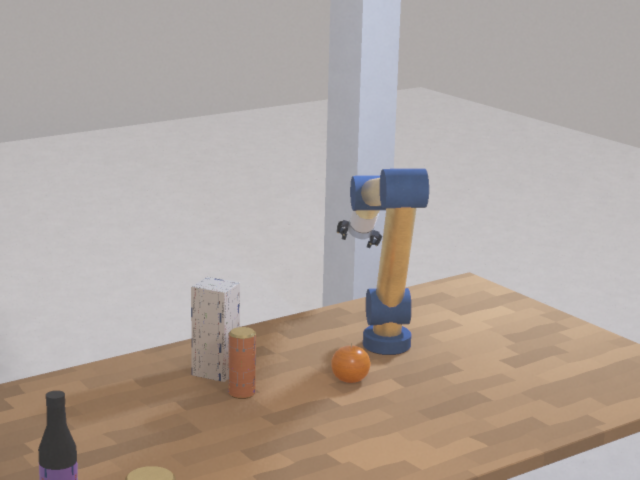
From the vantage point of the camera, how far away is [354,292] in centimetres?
459.4

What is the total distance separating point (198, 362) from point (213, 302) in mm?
140

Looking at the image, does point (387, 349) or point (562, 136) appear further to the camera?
point (562, 136)

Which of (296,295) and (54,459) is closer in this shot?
(54,459)

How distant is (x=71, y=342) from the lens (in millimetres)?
4674

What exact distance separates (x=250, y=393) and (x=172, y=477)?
1.354ft

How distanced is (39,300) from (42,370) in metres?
0.648

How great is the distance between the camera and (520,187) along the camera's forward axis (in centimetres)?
666.0

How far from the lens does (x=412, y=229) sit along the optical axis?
2788 millimetres

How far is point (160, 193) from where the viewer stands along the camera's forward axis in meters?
6.413

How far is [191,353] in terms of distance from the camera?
277.8cm

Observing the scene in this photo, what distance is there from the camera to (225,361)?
9.041 feet

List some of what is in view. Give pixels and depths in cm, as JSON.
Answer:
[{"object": "can", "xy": [242, 362], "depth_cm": 266.3}, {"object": "box", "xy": [213, 326], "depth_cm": 273.9}]

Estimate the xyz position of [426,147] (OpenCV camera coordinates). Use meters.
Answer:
(0.572, -0.497, 7.368)

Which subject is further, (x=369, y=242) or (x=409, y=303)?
(x=369, y=242)

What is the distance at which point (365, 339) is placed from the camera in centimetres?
293.6

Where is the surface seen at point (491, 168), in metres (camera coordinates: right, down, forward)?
(0.873, -0.364, 6.986)

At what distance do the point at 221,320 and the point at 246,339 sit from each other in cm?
10.0
